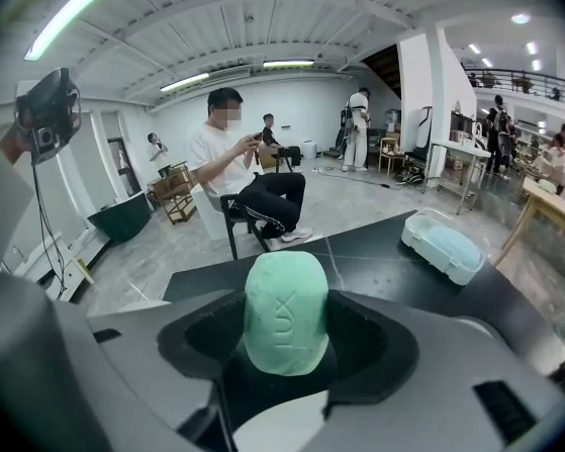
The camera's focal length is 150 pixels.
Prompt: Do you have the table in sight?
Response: Yes.

